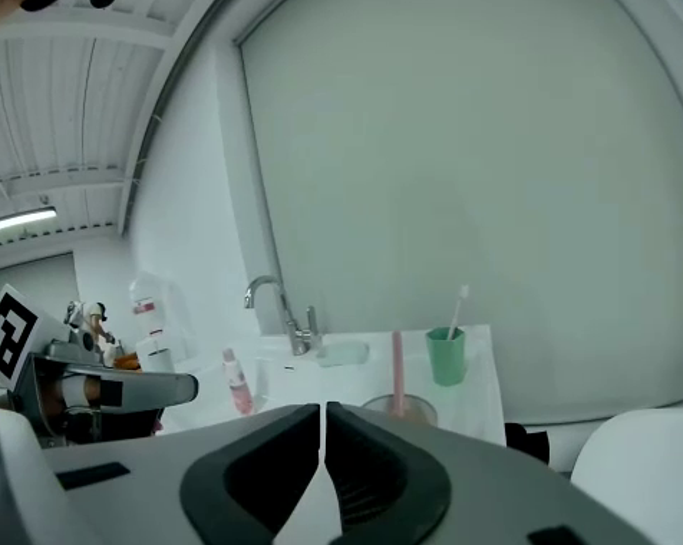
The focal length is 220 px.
> Seen from the camera, which is farther off, the surface at (181,276) or the surface at (230,248)?
the surface at (181,276)
> How far does the surface at (439,177) lie from the point of view of this shot, in millimetres?
561 millimetres
> Checking: how far is the surface at (269,155) from the surface at (162,321), in millimetres?
1491 millimetres
> Compute the depth of the surface at (162,321) in camera coordinates. Answer in millimetres.
1359 millimetres
> Is it the surface at (269,155) or the surface at (441,254) that's farther from the camera?
the surface at (269,155)
> I want to know how far the surface at (347,237) is from the camera. Answer in millimetres.
732 millimetres
